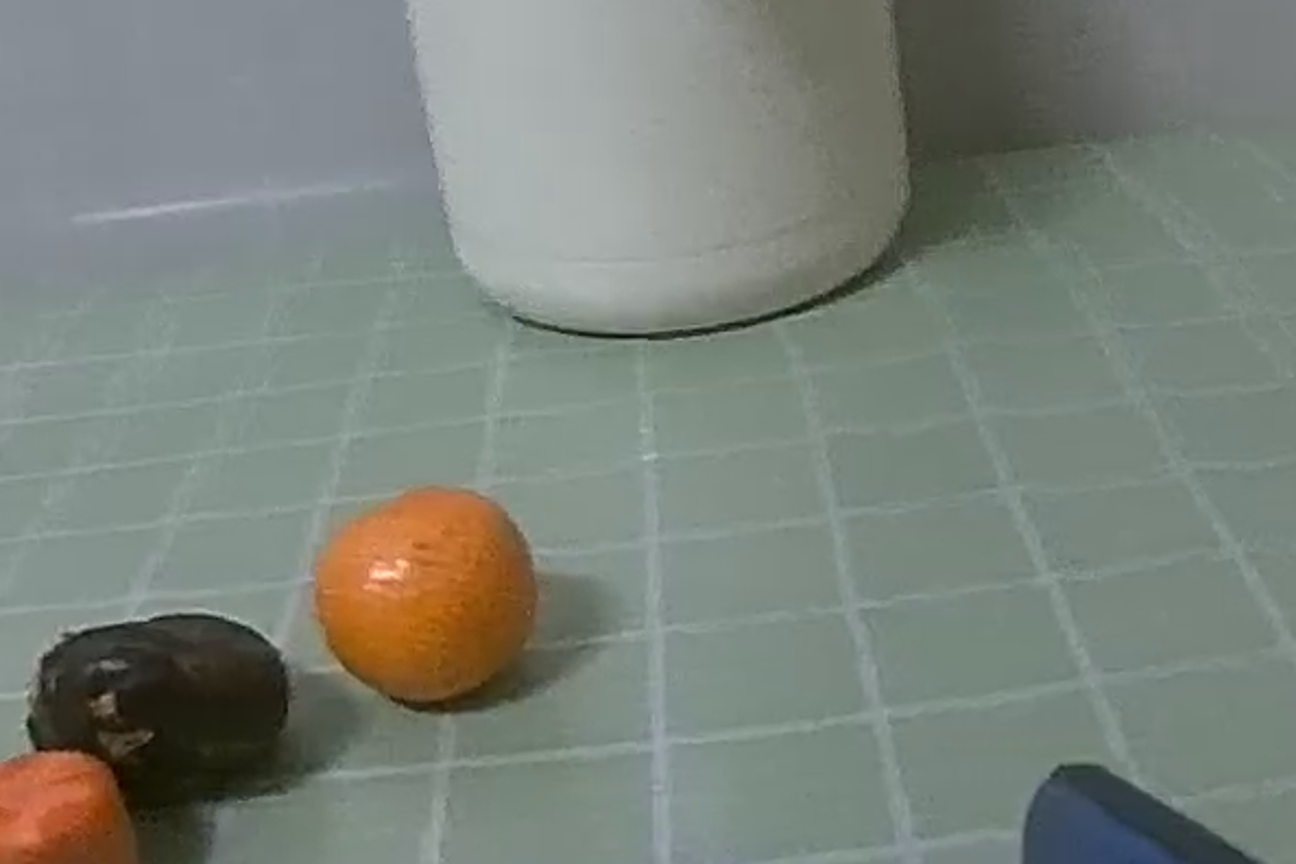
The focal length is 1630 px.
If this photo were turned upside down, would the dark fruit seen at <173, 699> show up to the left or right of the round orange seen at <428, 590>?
right

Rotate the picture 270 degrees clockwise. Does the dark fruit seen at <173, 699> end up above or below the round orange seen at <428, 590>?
below

